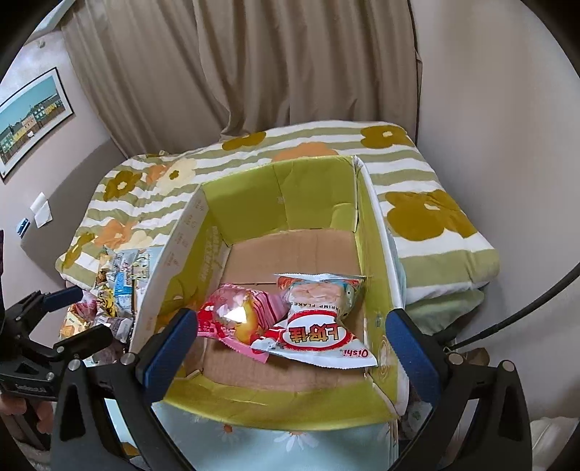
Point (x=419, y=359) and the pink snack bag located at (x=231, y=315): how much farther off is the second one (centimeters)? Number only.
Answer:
13.8
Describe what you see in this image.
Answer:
A large open bin holding two shiny packages stands in front of a bed with a striped, flowered cover, with more packages piled to the left, a curtain behind and black gripper parts in the foreground.
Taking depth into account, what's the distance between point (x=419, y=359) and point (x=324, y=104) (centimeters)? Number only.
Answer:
122.7
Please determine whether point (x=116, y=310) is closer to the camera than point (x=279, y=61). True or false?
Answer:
true
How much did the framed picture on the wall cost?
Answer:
I can't tell its price from the photo.
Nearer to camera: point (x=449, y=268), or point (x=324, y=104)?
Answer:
point (x=449, y=268)
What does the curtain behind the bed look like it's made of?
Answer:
It looks like it's made of fabric.
